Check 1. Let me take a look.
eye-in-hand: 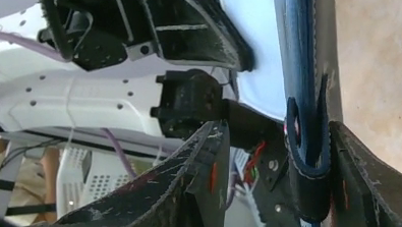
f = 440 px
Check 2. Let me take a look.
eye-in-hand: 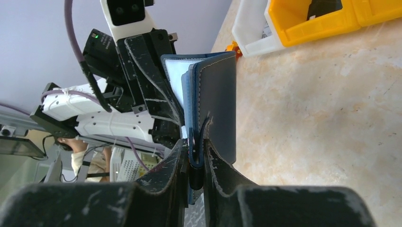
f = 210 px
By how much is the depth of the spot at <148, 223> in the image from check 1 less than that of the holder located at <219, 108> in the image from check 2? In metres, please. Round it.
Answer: 0.09 m
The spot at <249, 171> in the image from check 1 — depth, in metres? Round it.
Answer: 0.61 m
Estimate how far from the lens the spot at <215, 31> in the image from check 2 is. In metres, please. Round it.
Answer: 0.78 m
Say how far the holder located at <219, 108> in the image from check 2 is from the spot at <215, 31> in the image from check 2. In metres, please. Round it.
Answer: 0.70 m
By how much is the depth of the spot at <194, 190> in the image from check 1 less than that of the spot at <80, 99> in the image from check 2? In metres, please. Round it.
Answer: 0.32 m
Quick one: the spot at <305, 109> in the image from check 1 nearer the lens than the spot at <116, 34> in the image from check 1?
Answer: Yes
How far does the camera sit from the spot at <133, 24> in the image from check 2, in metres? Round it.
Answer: 0.25 m
